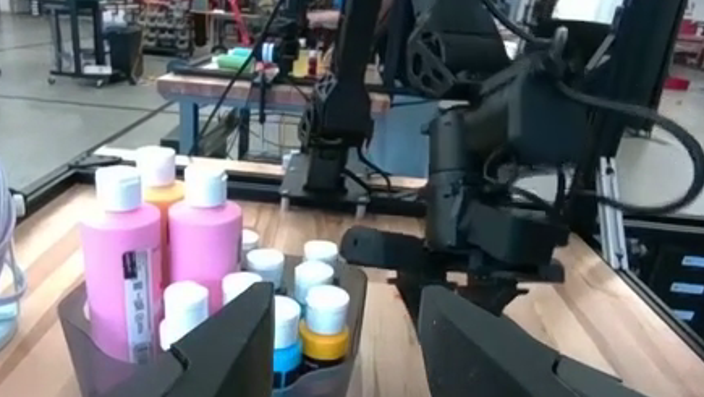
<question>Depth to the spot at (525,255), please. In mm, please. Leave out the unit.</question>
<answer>367</answer>
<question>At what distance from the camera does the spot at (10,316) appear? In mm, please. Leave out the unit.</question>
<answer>397</answer>
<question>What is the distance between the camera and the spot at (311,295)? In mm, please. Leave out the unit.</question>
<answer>329</answer>
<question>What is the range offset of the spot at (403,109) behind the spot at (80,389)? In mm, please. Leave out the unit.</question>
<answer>1532</answer>
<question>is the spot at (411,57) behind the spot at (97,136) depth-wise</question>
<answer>no</answer>
